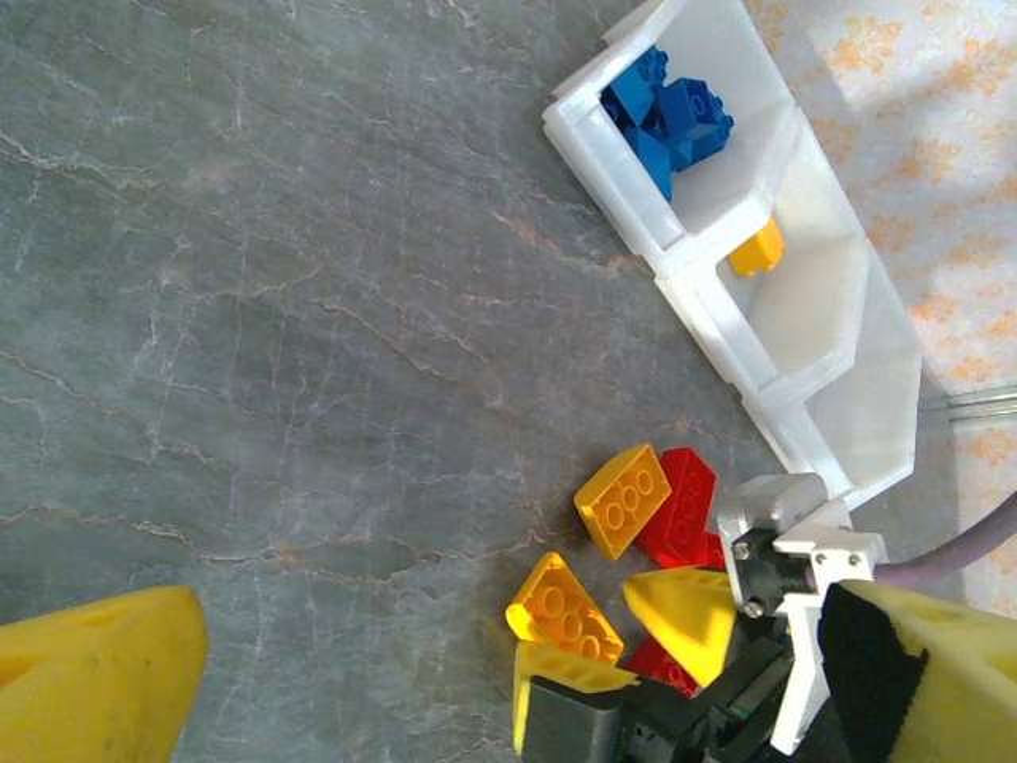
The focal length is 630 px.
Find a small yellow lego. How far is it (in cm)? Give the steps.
Pixel: (620, 499)
Endpoints: (598, 471), (647, 520)
Apparent size = √((647 - 598)² + (520 - 471)²) = 69 px
Physical size ≈ 3.7 cm
Distance from the camera = focal length · physical size / apparent size = 630 · 3.7 / 69 = 33.8 cm
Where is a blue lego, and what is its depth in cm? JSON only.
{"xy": [652, 151], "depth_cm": 38.3}
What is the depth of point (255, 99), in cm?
25.3
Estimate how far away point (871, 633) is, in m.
0.08
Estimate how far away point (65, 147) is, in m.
0.20
